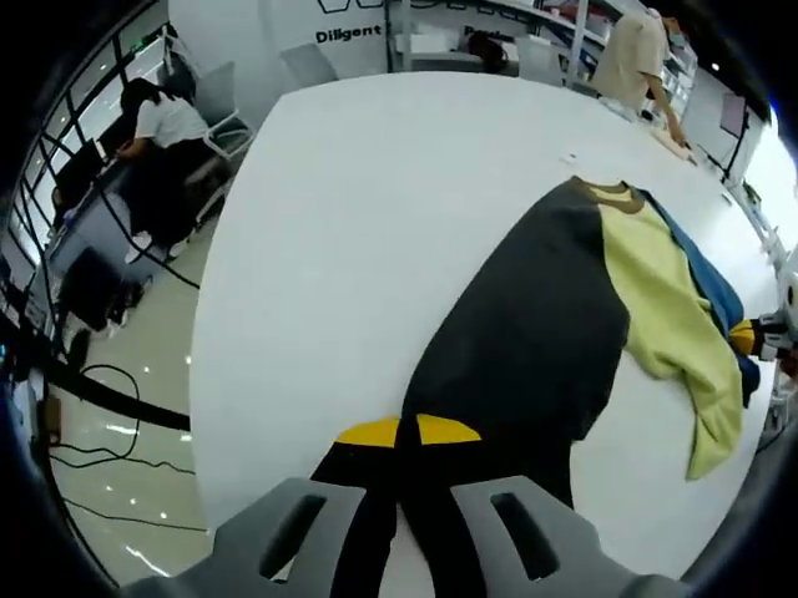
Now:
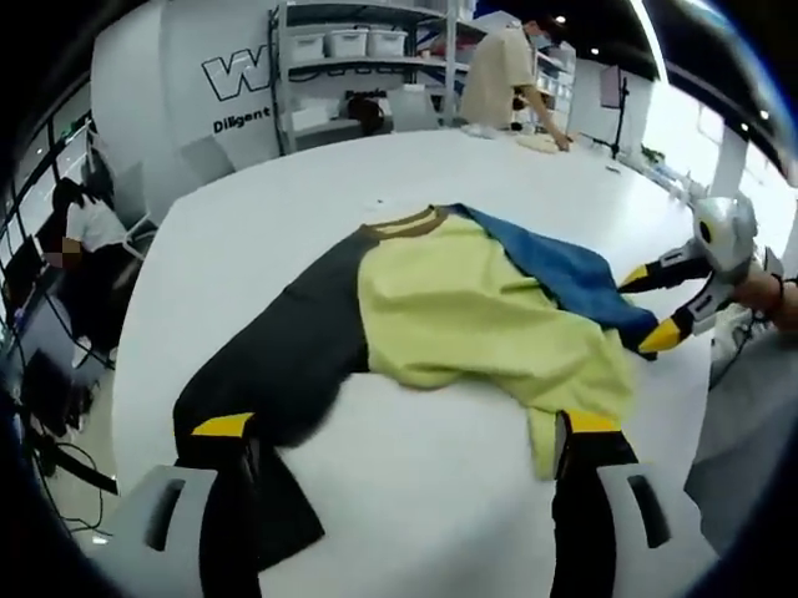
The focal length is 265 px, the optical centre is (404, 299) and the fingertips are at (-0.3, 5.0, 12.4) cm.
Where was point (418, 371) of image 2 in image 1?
[657, 360]
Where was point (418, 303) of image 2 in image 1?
[654, 293]
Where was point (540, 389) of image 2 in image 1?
[708, 403]
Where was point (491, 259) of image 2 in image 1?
[683, 268]
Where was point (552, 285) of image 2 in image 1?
[719, 314]
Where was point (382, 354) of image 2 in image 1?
[638, 333]
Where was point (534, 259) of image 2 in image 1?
[706, 281]
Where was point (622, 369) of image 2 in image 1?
[739, 406]
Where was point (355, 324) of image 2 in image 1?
[612, 295]
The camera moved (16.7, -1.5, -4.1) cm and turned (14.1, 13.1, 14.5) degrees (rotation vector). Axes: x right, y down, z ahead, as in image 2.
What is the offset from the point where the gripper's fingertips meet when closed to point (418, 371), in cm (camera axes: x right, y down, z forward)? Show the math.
Same point in image 1: (657, 360)
Lens distortion: too large to triangulate
Estimated depth: about 20.2 cm
Right of the camera: about 1.0 cm
Down from the camera: about 5.7 cm
Offset = (right, down, depth) - fingertips = (1.0, 5.7, 20.2) - (-0.3, 5.0, 12.4) = (1.3, 0.7, 7.8) cm
Would the fingertips close on that exact spot? no
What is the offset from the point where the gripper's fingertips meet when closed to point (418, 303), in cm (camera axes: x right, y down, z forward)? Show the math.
Same point in image 1: (654, 293)
Lens distortion: too large to triangulate
Estimated depth: about 24.9 cm
Right of the camera = (x - centre x) * depth / focal length = (418 - 404) * 24.9 / 265 = 1.3 cm
Down from the camera = (y - centre y) * depth / focal length = (303 - 299) * 24.9 / 265 = 0.4 cm
Offset = (right, down, depth) - fingertips = (1.3, 0.4, 24.9) - (-0.3, 5.0, 12.4) = (1.6, -4.6, 12.5) cm
Would the fingertips close on that exact spot? no
